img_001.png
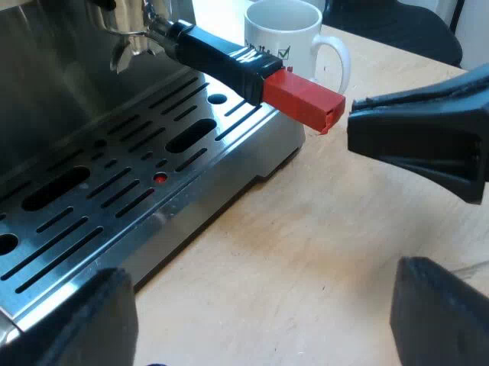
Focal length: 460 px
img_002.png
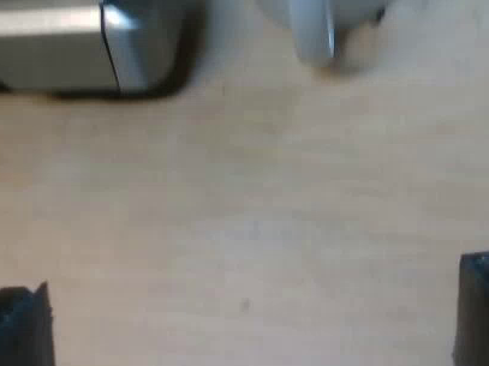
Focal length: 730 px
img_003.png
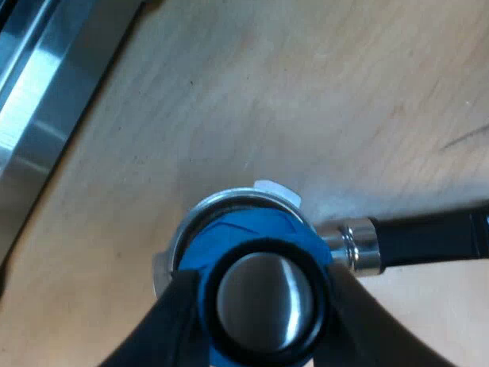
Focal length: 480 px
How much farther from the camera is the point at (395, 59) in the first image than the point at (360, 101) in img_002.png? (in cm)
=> 26.7 centimeters
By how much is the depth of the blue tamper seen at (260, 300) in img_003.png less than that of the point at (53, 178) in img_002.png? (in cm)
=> 26.7 centimeters
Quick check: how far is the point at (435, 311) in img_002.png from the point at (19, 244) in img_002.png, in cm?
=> 18.6 centimeters
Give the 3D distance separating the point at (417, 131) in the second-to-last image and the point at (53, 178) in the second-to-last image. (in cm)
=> 17.3 centimeters
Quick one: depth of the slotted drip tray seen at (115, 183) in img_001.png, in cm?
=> 35.4 centimeters
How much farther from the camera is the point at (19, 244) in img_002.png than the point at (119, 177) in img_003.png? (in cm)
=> 9.1 centimeters
